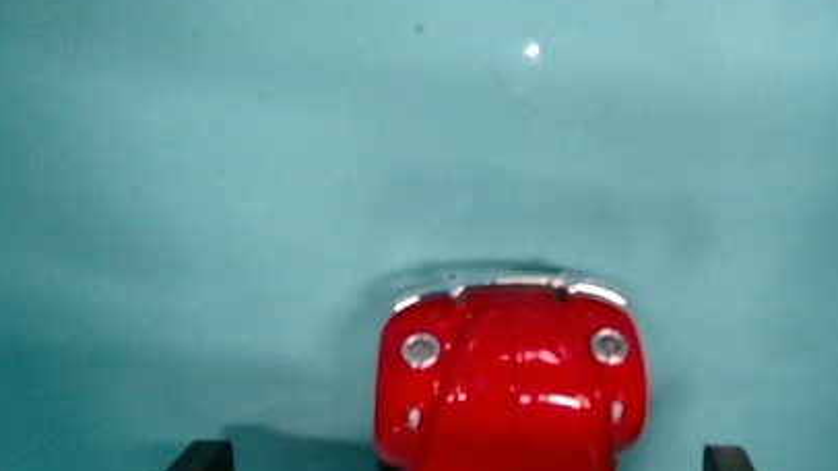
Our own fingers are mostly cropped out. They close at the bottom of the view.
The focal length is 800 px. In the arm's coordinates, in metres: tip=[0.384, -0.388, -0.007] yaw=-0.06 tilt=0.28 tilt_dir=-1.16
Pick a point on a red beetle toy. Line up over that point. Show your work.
Red beetle toy: at (510, 381)
Spot straight below the gripper: (474, 463)
Gap right in the picture ≈ 0.005 m
Gap up in the picture ≈ 0.039 m
Picture right, in the arm's axes = (cos(yaw), sin(yaw)) = (cos(-0.06), sin(-0.06)) = (0.998, -0.060)
Picture up, in the arm's axes = (-sin(yaw), cos(yaw)) = (0.060, 0.998)
Move = gap right × picture right + gap up × picture up = 0.005 × (0.998, -0.060) + 0.039 × (0.060, 0.998) = (0.007, 0.039) m
Goal = tip + move = (0.384, -0.388) + (0.007, 0.039) = (0.391, -0.349) m
Length of the move = √(0.007² + 0.039²) = 0.040 m
Lined up already (within 0.02 m)? 0.040 ≥ 0.02, so no
